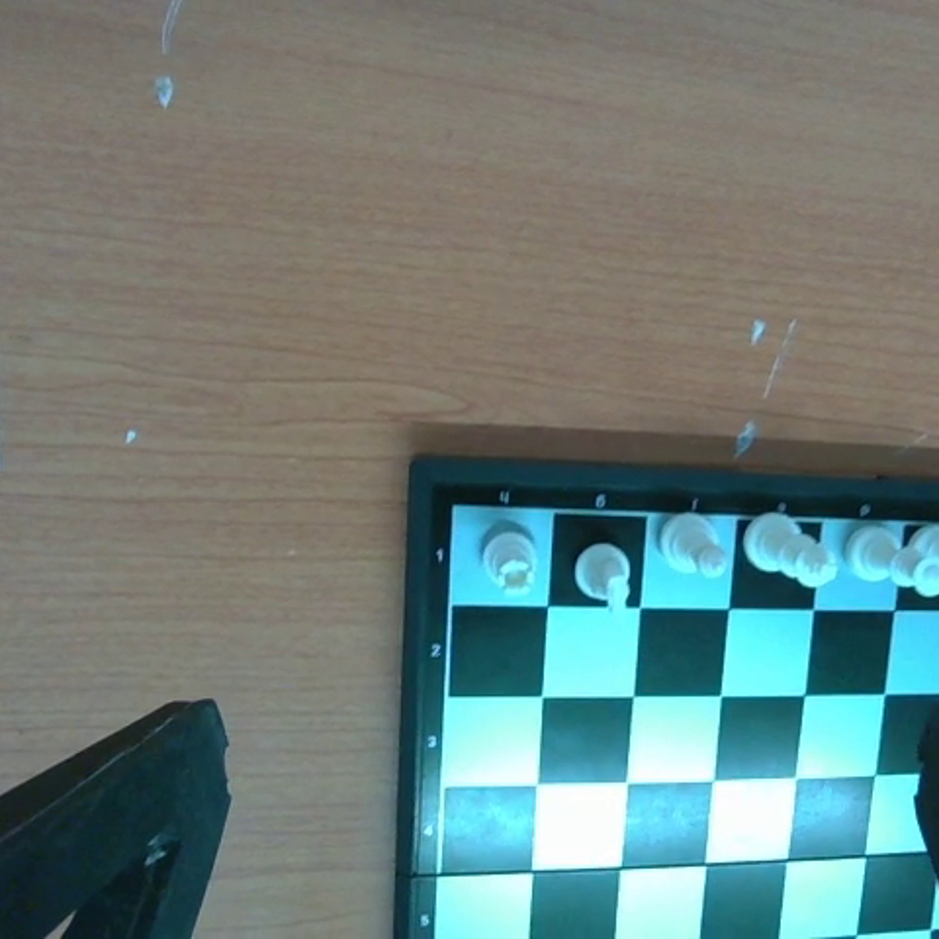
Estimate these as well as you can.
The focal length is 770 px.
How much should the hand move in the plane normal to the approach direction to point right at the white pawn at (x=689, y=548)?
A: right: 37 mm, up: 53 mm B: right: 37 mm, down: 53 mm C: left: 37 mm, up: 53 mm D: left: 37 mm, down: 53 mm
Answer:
B
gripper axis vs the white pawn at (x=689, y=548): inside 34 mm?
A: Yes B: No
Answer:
B
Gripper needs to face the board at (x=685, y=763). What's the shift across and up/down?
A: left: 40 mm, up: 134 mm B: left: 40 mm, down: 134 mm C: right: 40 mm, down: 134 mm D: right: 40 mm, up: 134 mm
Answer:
C
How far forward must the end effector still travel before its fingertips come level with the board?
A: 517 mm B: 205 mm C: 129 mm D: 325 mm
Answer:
C
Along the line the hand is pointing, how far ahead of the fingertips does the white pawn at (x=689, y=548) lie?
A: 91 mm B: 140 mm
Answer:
B
